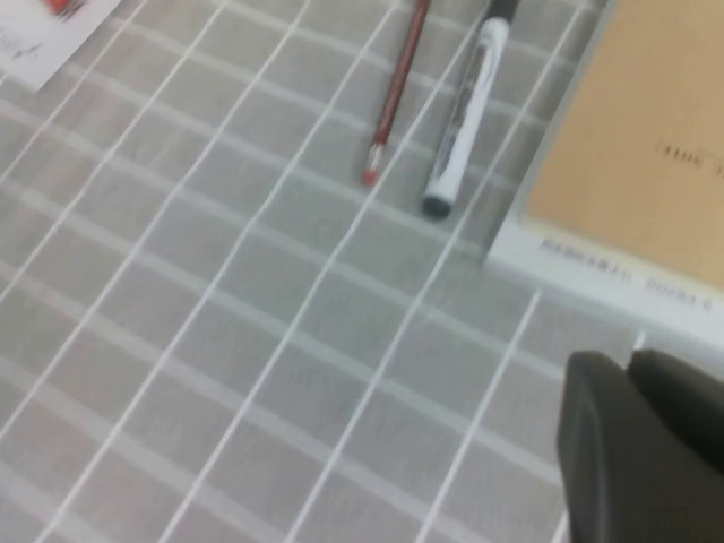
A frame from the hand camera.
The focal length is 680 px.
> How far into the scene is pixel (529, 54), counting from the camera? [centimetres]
37.8
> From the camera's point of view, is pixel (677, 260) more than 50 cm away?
No.
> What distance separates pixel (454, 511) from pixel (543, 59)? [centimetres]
24.2
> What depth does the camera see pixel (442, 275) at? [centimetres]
33.3
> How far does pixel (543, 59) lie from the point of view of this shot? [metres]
0.375
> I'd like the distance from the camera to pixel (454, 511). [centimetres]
29.0
